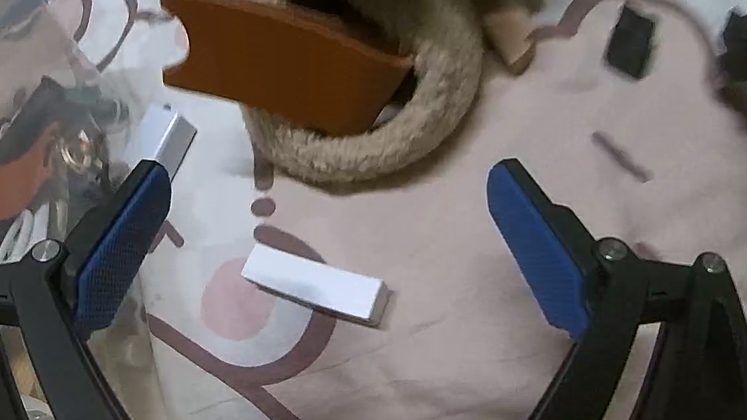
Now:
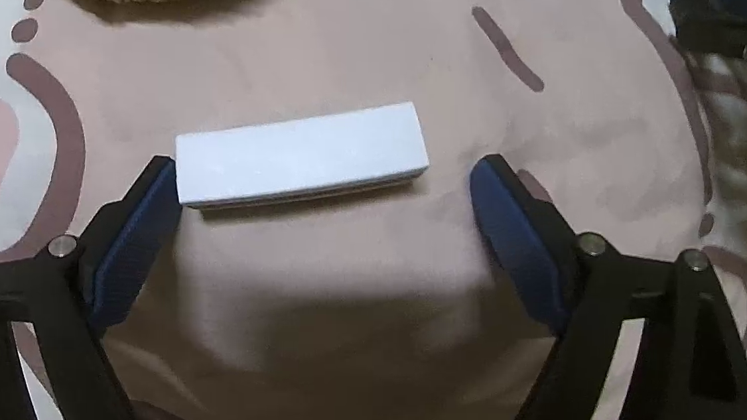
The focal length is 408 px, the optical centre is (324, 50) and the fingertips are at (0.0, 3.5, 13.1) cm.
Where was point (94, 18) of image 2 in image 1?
[323, 193]
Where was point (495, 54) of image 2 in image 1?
[613, 163]
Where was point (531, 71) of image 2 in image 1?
[642, 167]
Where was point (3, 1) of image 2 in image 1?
[235, 184]
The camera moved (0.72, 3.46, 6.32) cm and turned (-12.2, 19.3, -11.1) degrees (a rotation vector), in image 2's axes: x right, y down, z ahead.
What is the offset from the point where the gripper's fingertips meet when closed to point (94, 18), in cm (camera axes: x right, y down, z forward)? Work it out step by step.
Match in image 1: (323, 193)
Lens distortion: too large to triangulate
Depth by eye ~ 13.4 cm
Right of the camera ~ -8.6 cm
Down from the camera ~ -1.2 cm
Offset = (right, down, depth) - fingertips = (-8.6, -1.2, 13.4) - (0.0, 3.5, 13.1) = (-8.6, -4.7, 0.3) cm
Is that point where the fingertips would close? no
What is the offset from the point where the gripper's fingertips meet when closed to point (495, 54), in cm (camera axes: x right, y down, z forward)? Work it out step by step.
Match in image 1: (613, 163)
Lens distortion: too large to triangulate
Depth by eye ~ 13.5 cm
Right of the camera ~ 6.0 cm
Down from the camera ~ 0.1 cm
Offset = (right, down, depth) - fingertips = (6.0, 0.1, 13.5) - (0.0, 3.5, 13.1) = (6.0, -3.4, 0.4) cm
Is that point where the fingertips would close? no
